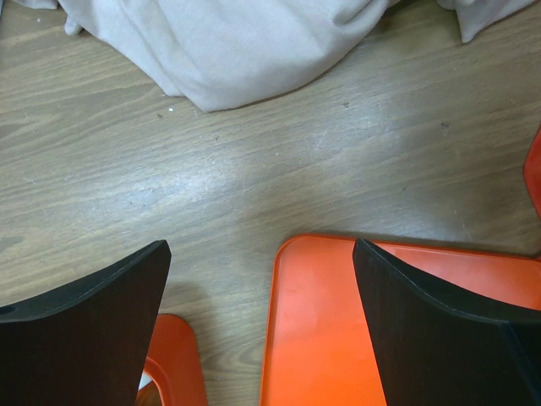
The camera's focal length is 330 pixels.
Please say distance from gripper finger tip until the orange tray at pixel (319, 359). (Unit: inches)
About 5.4 inches from the orange tray at pixel (319, 359).

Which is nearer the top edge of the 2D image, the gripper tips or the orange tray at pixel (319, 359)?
The gripper tips are nearer the top of the 2D image than the orange tray at pixel (319, 359).

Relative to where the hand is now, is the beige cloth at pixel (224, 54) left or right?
My answer: left.

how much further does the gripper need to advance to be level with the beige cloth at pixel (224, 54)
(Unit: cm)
Approximately 11.0 centimeters.

